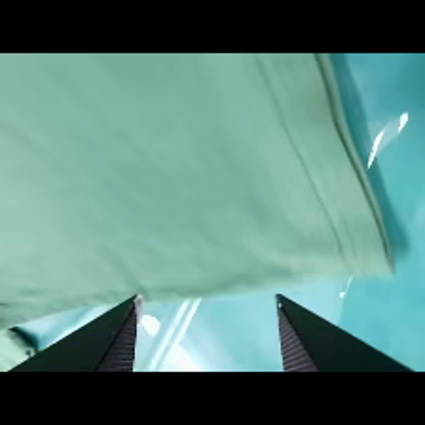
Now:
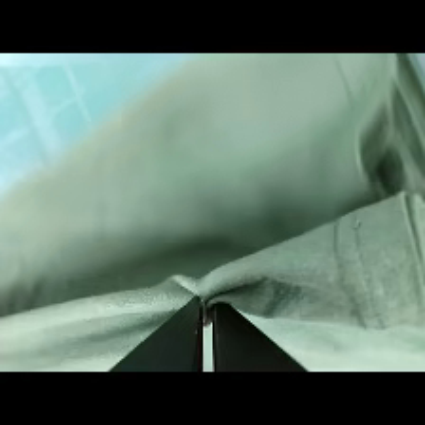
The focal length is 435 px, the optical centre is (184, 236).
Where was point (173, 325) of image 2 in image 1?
on the gripper
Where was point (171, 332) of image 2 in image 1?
on the gripper
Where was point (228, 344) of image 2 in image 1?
on the gripper
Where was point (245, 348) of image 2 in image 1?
on the gripper
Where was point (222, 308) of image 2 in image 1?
on the gripper
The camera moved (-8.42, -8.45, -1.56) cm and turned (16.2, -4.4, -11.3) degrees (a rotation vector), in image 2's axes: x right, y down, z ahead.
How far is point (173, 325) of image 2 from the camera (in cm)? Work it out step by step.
In image 1: it moves with the camera, so can't triangulate
Estimated depth ≈ 13.5 cm
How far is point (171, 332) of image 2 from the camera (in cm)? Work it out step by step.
In image 1: it moves with the camera, so can't triangulate
Estimated depth ≈ 12.9 cm
